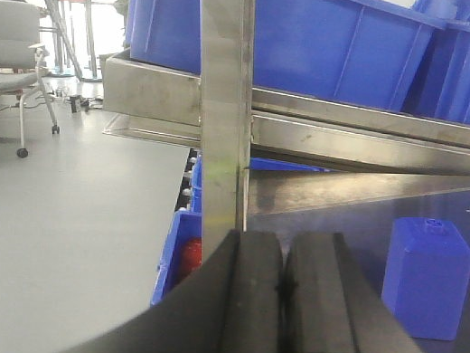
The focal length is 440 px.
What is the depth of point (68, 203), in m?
1.93
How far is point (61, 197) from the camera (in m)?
1.97
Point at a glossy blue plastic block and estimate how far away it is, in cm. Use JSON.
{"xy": [187, 223], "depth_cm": 118.9}
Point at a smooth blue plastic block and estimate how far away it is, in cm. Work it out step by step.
Location: (430, 258)
Edge pixels: (417, 337), (437, 220)
Size in pixels = sqrt((437 - 417)^2 + (337 - 220)^2) = 119 px
Real size ≈ 8.2 cm
Distance from the camera = focal length * real size / size in pixels = 440 * 8.2 / 119 = 30.3 cm
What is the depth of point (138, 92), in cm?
59.4
